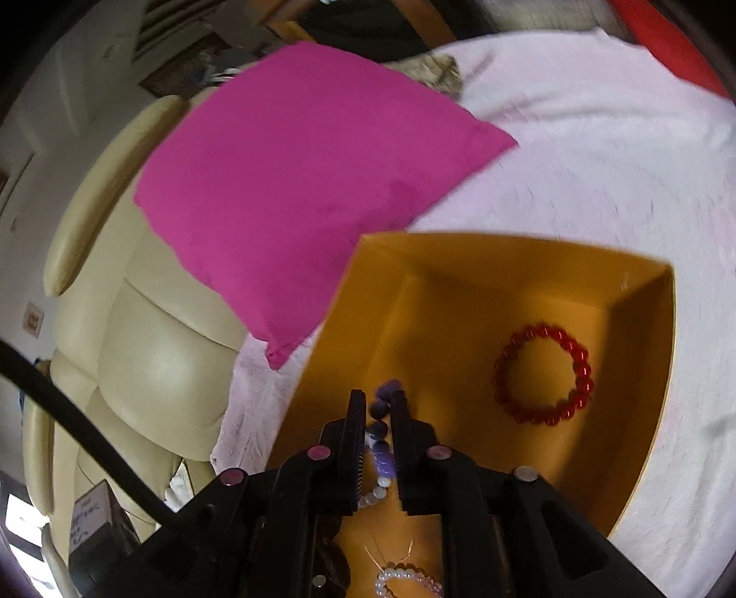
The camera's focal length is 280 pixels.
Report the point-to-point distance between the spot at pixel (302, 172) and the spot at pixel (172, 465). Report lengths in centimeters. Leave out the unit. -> 61.8
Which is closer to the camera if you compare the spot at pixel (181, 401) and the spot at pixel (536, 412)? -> spot at pixel (536, 412)
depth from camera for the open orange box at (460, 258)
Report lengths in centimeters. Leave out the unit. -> 17.3
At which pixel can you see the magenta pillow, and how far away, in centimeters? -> (304, 170), 23.4 cm
